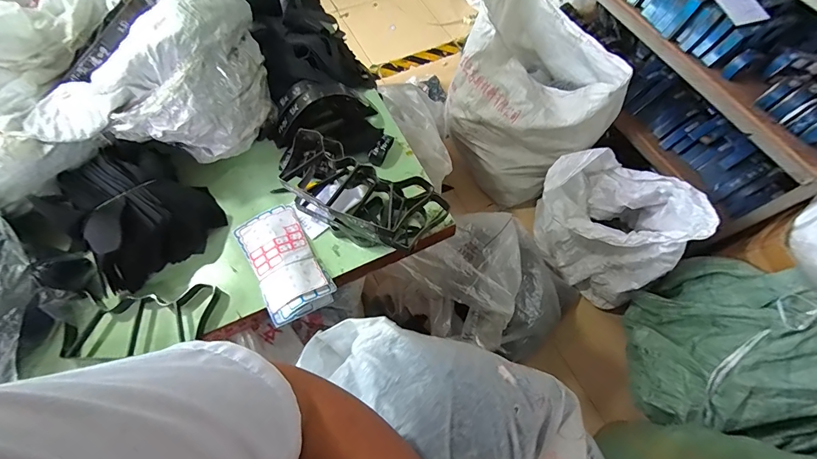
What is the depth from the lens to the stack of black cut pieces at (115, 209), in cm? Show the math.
Edge pixels: (99, 151), (189, 258)
Real span parallel to the image plane ≈ 26.8 cm
Apparent span = sqrt((189 - 99)^2 + (258 - 151)^2) = 140 px
Focal length ≈ 370 px
Distance = focal length * real span / apparent span = 370 * 26.8 / 140 = 70.8 cm
